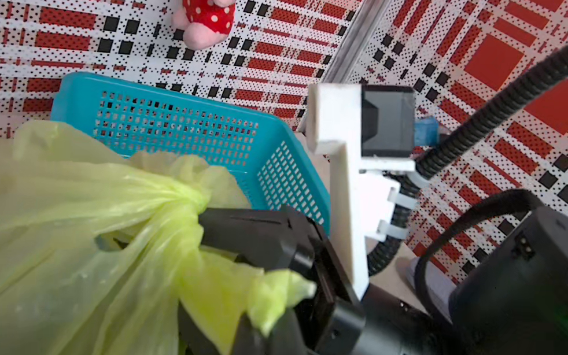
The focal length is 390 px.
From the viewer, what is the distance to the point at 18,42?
0.45 meters

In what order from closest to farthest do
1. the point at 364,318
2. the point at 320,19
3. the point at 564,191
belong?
the point at 364,318
the point at 564,191
the point at 320,19

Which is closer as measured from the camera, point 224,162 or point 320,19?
point 224,162

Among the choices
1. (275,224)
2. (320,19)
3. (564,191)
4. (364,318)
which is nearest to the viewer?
(364,318)

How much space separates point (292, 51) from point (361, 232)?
0.64 metres

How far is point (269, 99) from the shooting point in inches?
32.67

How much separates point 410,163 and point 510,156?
598mm

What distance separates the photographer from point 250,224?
0.18 meters

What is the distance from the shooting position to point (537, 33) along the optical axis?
0.62m

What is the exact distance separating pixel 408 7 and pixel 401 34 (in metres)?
0.05

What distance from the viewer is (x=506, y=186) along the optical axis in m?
0.69

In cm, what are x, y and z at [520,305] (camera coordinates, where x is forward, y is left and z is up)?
(17.4, -9.6, -4.7)

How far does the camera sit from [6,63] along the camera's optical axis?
463 mm

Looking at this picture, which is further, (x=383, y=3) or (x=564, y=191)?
(x=383, y=3)

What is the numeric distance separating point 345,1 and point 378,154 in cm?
66.7

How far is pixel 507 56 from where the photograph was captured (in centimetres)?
65.6

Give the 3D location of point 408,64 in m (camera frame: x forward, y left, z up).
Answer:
(0.776, -0.250, 0.216)

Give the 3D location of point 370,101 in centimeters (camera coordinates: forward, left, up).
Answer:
(17.7, -3.9, 3.3)

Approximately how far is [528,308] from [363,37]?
73.1cm

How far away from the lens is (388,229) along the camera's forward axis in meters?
0.20

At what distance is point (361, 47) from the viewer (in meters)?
0.83

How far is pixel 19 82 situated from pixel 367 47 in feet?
2.13

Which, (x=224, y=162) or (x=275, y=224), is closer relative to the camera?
(x=275, y=224)
